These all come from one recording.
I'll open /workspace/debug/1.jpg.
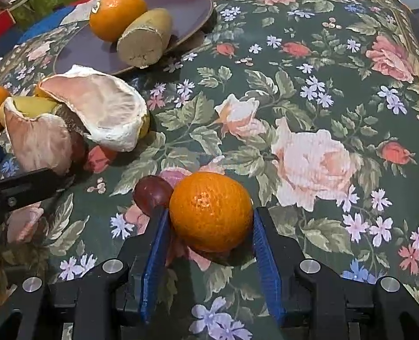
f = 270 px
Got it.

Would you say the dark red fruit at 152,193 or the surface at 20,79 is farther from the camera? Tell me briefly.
The surface at 20,79, I'd say.
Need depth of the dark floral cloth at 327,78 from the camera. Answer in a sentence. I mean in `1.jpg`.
The camera is 18.3cm from the dark floral cloth at 327,78.
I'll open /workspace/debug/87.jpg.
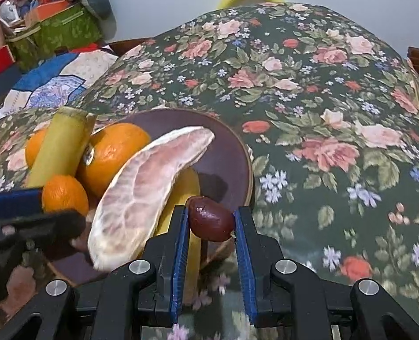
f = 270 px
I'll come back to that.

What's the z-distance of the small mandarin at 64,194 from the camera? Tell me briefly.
Depth: 14.7cm.
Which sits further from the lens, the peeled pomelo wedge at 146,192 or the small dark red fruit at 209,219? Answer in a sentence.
That's the peeled pomelo wedge.
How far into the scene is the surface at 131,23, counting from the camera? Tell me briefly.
Close to 146.2cm.
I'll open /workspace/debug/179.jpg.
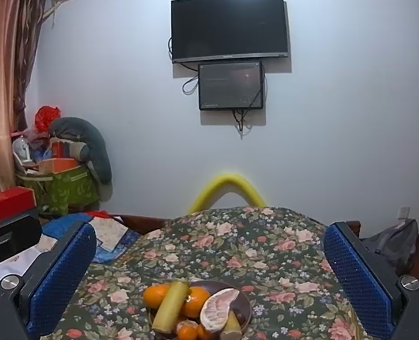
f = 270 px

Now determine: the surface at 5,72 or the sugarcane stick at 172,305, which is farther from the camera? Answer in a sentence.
The surface at 5,72 is farther.
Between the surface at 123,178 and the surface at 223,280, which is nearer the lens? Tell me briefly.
The surface at 223,280, it seems.
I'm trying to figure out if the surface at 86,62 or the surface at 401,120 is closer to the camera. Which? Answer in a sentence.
That would be the surface at 401,120.
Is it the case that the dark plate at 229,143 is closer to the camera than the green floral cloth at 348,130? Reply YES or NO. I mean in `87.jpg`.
YES.
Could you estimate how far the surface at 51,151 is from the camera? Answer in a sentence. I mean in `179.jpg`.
It's roughly 170.0cm from the lens.
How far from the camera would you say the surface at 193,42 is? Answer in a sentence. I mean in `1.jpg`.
The surface at 193,42 sits about 23.0cm away.
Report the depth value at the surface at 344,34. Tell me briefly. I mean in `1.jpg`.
Approximately 21.0cm.
